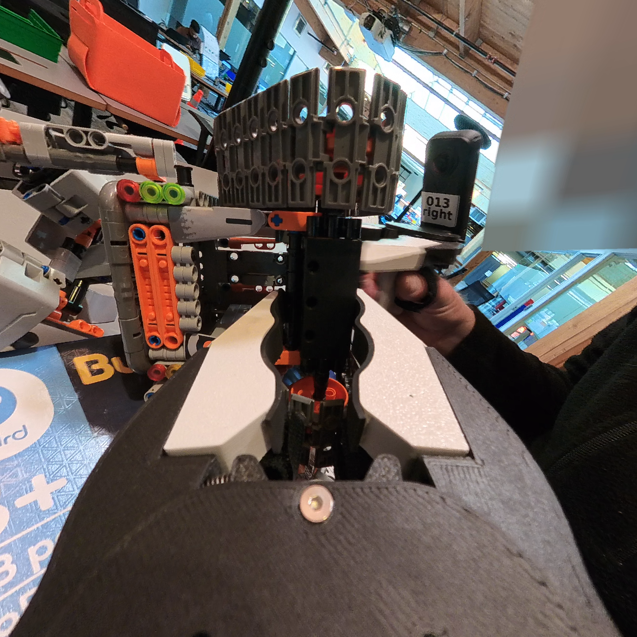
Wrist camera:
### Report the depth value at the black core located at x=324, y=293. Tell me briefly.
Depth: 0.113m.

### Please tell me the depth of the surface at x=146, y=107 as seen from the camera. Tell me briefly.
Around 1.425m.

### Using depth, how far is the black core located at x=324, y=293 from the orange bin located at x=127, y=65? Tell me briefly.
Roughly 1.894m in a straight line.

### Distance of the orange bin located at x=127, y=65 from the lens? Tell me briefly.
Roughly 1.270m.

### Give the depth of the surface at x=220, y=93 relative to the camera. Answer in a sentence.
It's 4.021m away.

